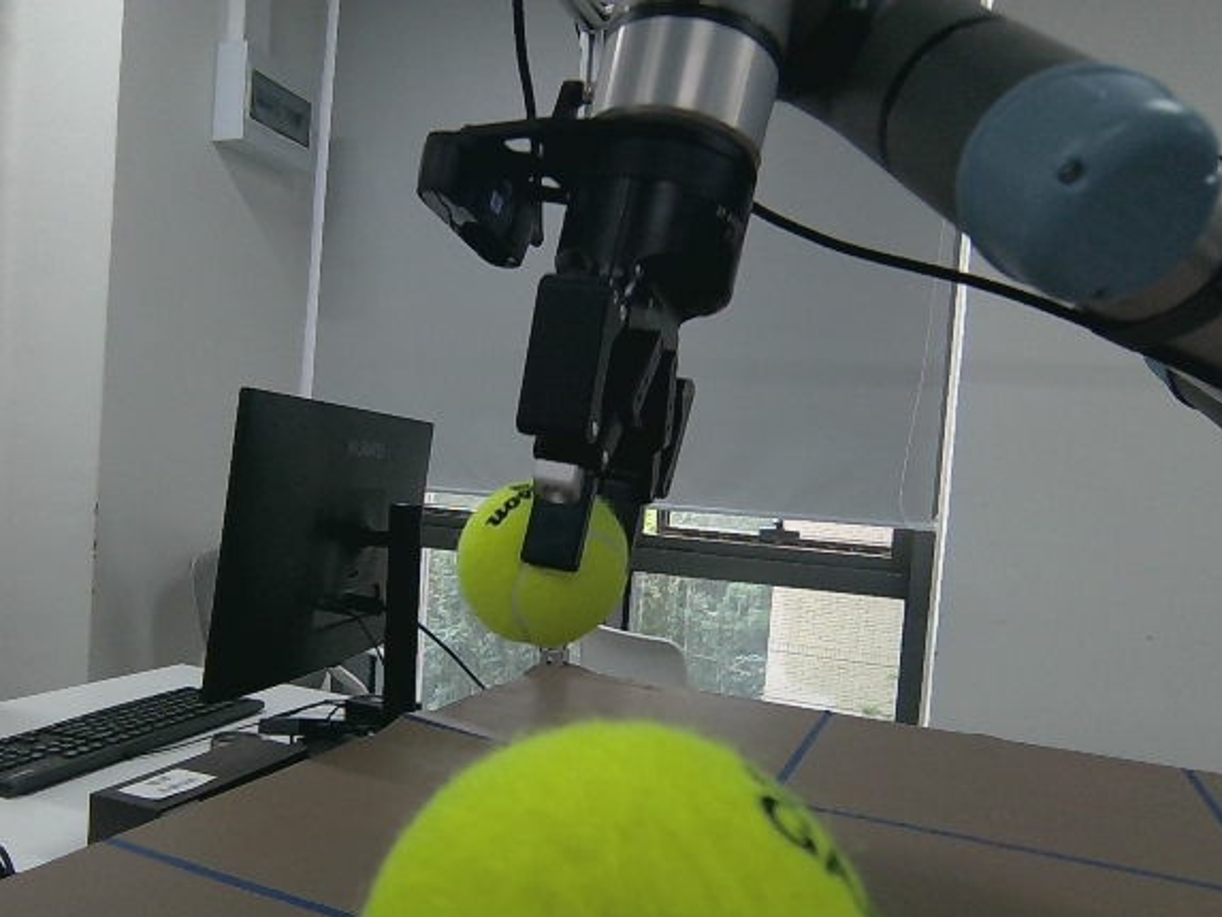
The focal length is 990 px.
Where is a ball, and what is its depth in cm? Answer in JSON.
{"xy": [611, 873], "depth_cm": 10.9}
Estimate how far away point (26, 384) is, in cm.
224.1
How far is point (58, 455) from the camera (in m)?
2.222
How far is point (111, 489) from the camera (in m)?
2.235
